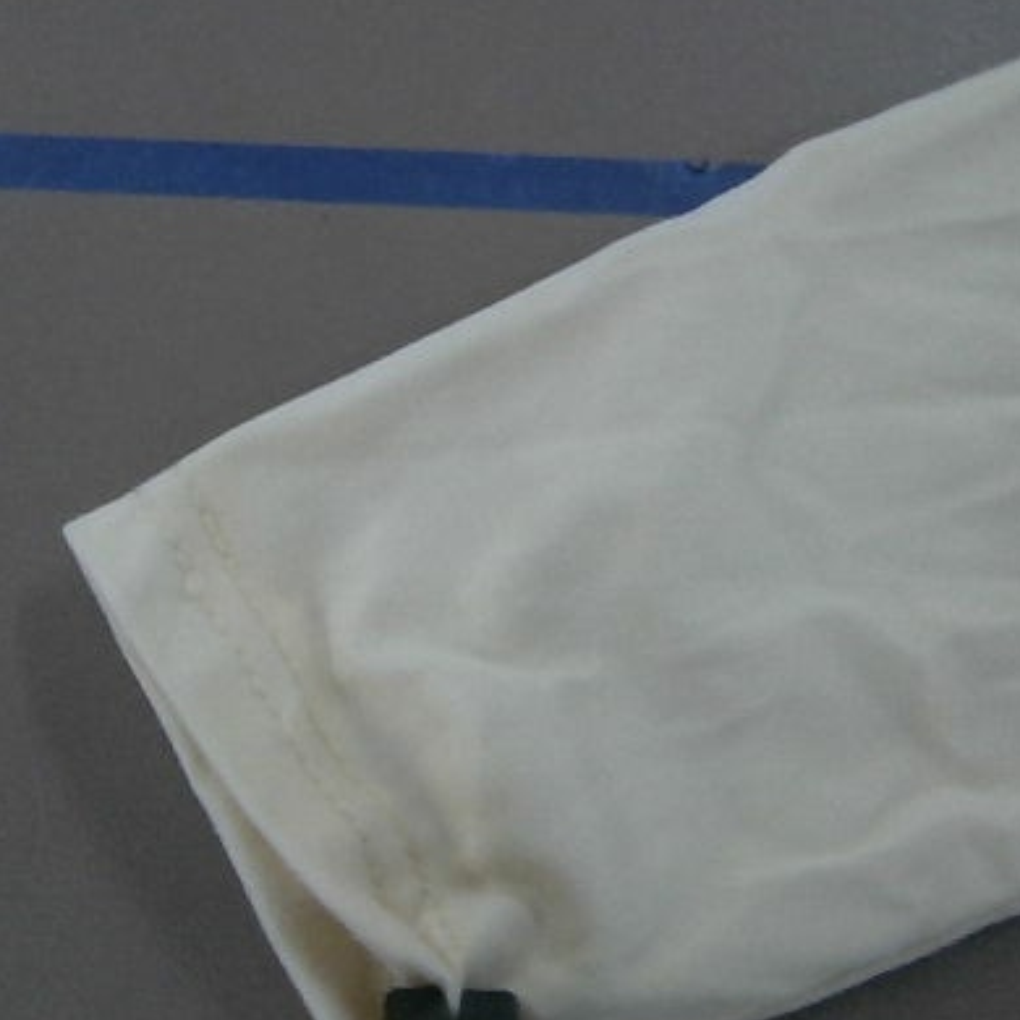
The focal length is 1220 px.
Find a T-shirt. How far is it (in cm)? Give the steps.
Pixel: (694, 639)
Edge pixels: (625, 240), (924, 951)
Span in the image = √((924 - 625)² + (951 - 240)²) = 771 px
Real span ≈ 10.8 cm
Distance = focal length · real span / span in the image = 1220 · 10.8 / 771 = 17.1 cm
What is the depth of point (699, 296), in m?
0.187
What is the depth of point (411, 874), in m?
0.163
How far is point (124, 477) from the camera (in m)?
0.184
